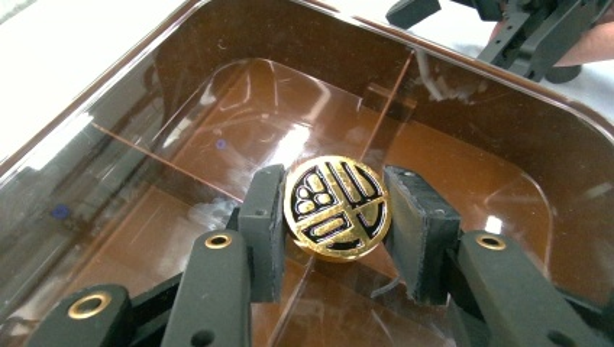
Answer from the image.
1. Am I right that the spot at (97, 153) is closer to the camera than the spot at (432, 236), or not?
No
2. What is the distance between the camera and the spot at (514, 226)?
The spot at (514, 226) sits about 18.9 cm away.
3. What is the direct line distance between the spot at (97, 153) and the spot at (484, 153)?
My estimate is 23.1 cm.
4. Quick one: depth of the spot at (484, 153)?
About 21.0 cm.
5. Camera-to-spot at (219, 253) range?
6.6 cm or so.
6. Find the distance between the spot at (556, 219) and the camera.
Roughly 18.7 cm from the viewpoint.
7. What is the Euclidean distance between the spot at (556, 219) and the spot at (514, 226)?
Close to 2.4 cm.
